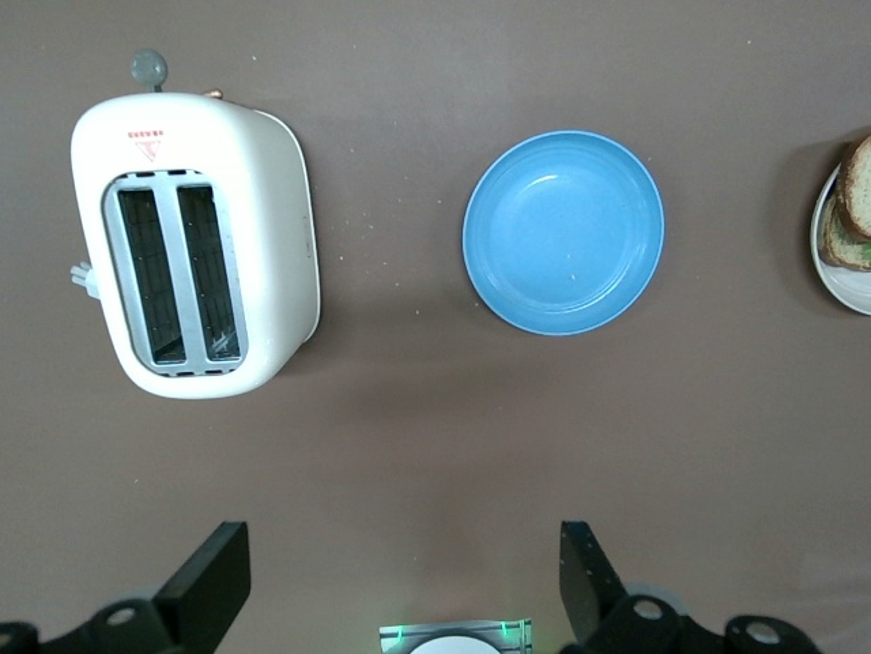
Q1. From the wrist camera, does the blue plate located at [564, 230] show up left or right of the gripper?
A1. My answer: right.

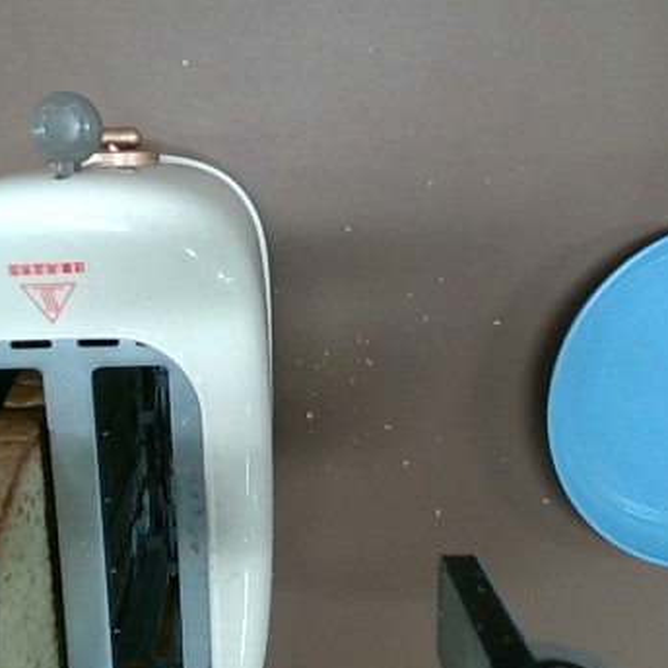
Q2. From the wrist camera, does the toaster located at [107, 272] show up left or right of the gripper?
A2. My answer: left.

